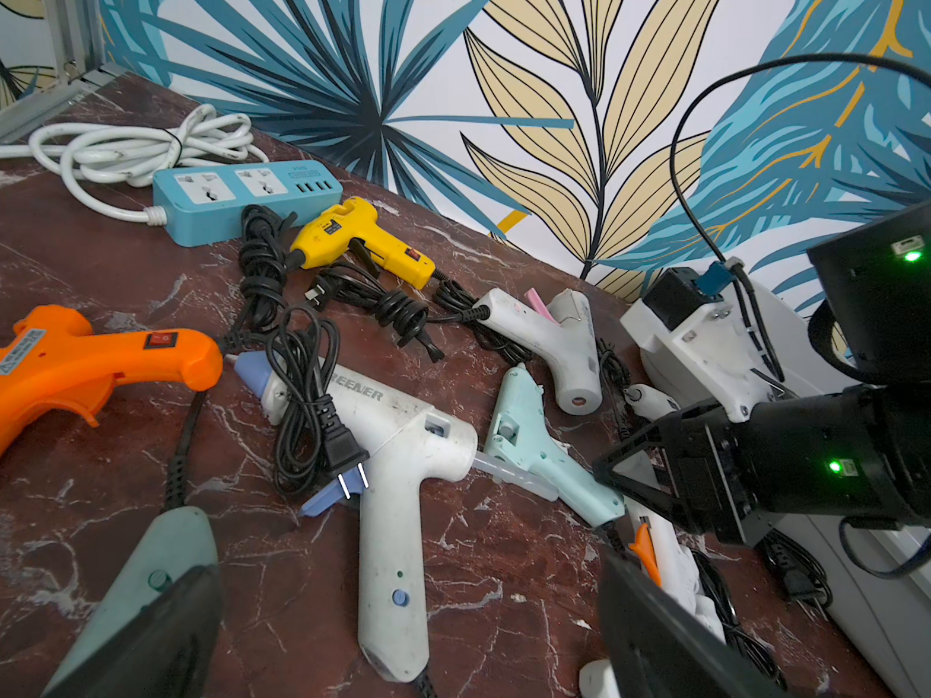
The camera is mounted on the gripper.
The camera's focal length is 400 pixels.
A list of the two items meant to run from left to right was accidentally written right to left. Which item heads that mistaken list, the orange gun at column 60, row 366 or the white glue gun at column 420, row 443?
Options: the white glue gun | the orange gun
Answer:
the white glue gun
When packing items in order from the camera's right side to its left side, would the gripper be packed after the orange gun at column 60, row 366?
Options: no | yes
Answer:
no
